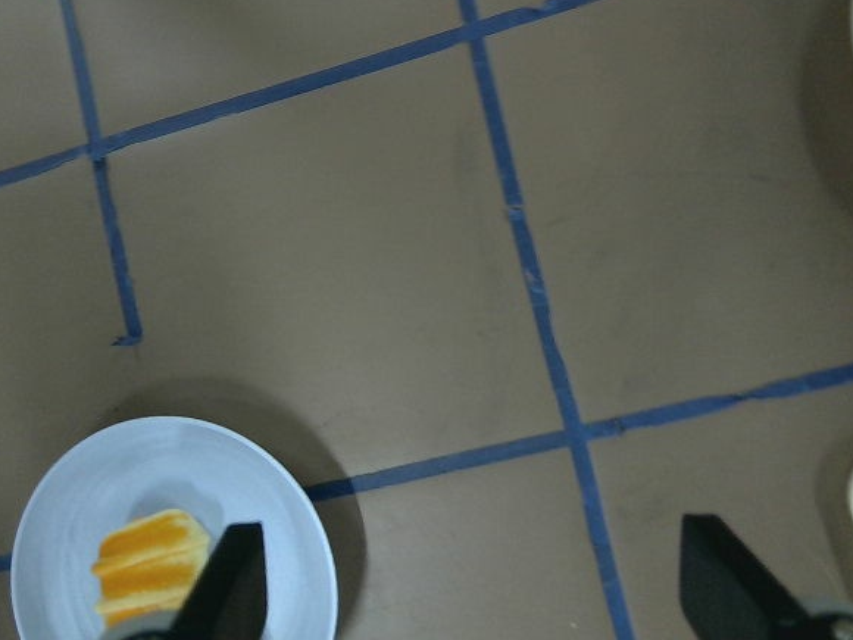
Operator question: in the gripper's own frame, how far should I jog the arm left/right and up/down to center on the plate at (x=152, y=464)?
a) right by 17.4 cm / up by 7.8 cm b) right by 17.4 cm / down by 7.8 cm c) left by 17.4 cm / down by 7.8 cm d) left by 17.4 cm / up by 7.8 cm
c

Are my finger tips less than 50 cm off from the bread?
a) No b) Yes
b

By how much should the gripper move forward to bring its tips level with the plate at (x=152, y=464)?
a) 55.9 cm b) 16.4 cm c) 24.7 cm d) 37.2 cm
c

